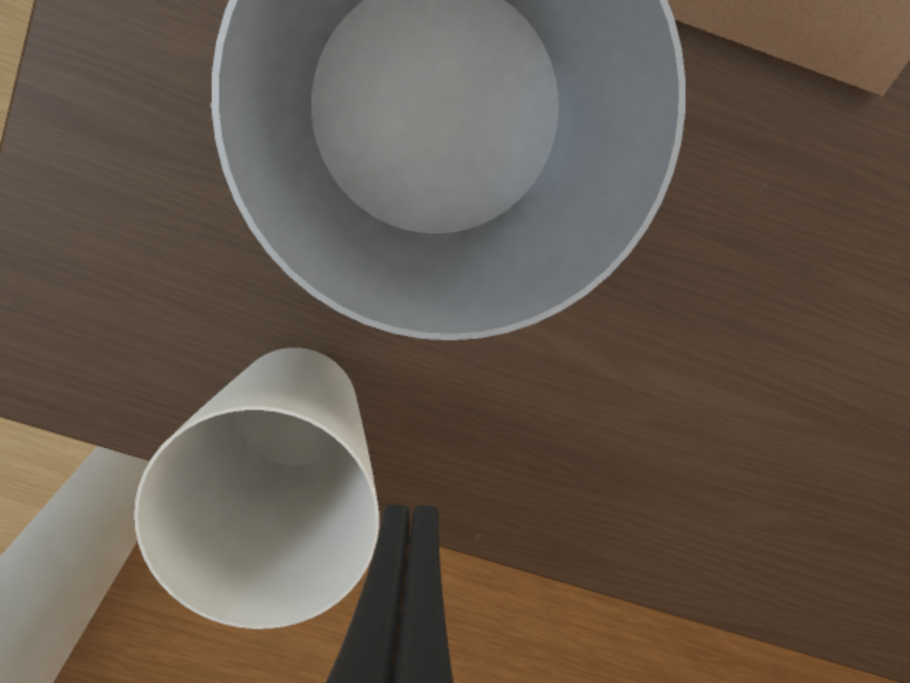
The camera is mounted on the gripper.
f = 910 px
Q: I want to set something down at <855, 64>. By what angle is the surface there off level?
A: 31 degrees
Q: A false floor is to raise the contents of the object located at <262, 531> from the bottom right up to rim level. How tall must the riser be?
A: 0.12 m
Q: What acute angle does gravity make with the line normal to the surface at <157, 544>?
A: 85 degrees
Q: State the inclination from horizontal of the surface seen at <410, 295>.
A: 81 degrees
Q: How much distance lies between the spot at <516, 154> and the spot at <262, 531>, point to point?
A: 0.20 m
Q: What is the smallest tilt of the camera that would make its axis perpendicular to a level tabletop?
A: 15 degrees
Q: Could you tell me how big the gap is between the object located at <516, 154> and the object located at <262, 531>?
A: 0.04 m
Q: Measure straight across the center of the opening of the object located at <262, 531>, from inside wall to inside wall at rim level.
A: 0.08 m
